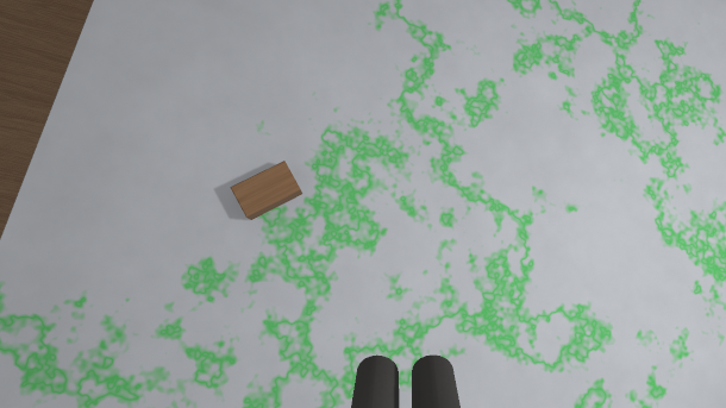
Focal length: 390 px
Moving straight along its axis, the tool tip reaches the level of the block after 25.5 cm.
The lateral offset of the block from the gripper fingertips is 11.9 cm left.
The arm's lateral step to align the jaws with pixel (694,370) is 29.5 cm right.
